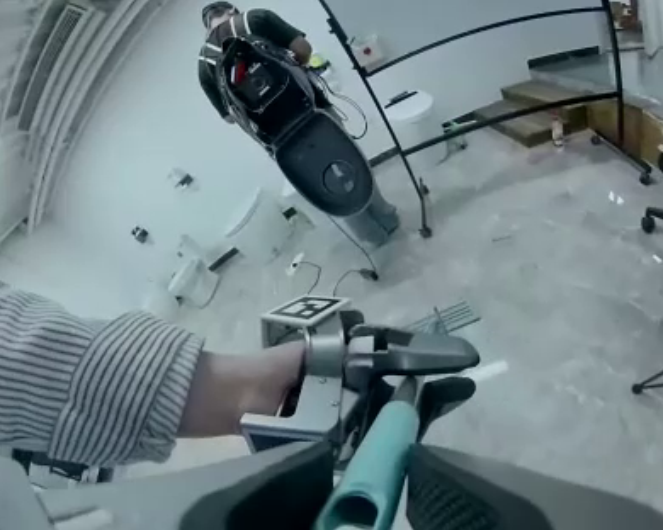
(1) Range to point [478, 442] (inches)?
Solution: Along the camera's viewing axis, point [478, 442] is 22.9 in out.
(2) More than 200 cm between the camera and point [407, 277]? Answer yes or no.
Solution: No.
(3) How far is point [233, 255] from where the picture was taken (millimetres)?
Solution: The estimated depth of point [233, 255] from the camera is 3409 mm.
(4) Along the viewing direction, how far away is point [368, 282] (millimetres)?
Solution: The camera is separated from point [368, 282] by 1443 mm.
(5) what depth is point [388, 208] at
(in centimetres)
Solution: The camera sees point [388, 208] at a depth of 166.2 cm.
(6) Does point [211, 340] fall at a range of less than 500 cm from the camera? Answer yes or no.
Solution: Yes.
